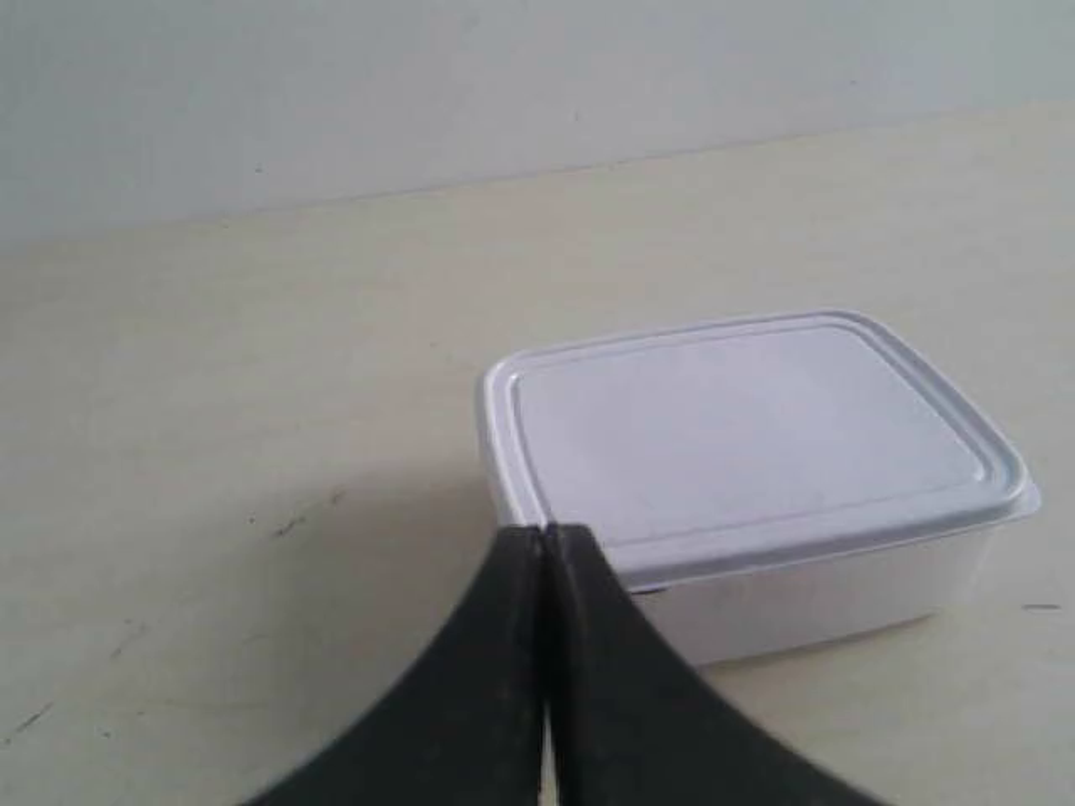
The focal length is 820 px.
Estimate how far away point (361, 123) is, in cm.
61.9
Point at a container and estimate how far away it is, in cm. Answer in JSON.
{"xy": [781, 479], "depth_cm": 29.0}
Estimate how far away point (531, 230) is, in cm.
59.8
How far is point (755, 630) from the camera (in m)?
0.292
